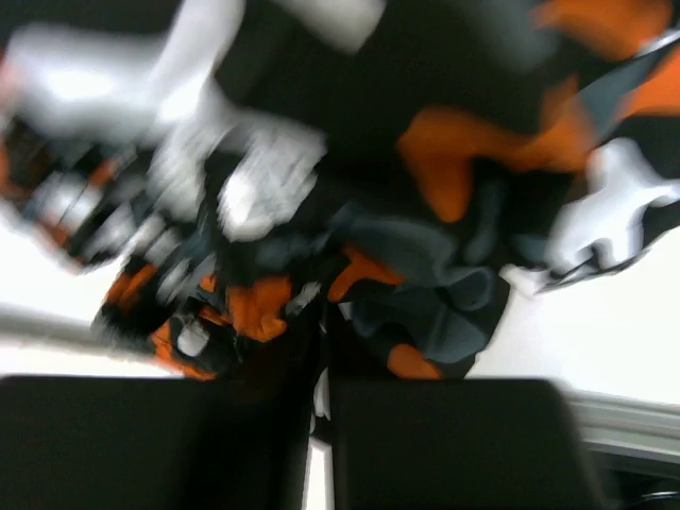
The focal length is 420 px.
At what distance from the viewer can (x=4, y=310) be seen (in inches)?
10.07

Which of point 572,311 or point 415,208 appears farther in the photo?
point 572,311

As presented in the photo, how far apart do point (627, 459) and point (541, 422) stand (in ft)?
1.001

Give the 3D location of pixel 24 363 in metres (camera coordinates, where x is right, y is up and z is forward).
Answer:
(-0.218, -0.071, 0.285)

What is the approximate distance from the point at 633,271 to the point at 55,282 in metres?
0.298

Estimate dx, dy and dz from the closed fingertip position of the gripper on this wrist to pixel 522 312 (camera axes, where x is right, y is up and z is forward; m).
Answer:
(0.097, -0.009, 0.056)

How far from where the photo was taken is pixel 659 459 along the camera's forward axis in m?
0.259

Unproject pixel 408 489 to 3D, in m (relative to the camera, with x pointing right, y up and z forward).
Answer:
(0.005, -0.016, 0.029)

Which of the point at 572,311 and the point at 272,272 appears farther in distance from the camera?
the point at 572,311

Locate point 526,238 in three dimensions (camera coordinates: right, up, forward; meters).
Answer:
(0.056, 0.007, 0.126)

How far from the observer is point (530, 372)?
0.229 metres

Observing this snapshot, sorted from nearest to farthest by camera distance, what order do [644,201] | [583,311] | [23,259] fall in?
[644,201] < [583,311] < [23,259]

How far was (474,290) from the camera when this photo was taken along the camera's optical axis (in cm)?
13.9

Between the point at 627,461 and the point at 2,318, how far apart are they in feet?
1.337

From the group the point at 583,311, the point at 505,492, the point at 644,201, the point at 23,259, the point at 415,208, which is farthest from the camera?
the point at 23,259

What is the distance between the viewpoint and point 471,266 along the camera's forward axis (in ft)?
0.423

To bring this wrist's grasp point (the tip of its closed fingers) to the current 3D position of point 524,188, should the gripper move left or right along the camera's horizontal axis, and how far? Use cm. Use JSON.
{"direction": "right", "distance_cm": 6.0}

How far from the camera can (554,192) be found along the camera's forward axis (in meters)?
0.118

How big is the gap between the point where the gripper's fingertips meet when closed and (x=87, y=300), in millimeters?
166

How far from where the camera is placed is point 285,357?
0.302 ft

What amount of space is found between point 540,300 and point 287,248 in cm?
13.6

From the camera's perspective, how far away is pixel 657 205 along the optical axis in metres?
0.153

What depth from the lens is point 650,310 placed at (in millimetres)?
195

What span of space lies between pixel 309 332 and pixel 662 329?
0.617 ft

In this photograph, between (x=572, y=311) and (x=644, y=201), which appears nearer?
(x=644, y=201)

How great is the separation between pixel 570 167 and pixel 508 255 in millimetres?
32

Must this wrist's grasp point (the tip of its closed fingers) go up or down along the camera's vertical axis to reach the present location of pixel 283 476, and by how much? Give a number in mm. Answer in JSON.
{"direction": "down", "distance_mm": 20}
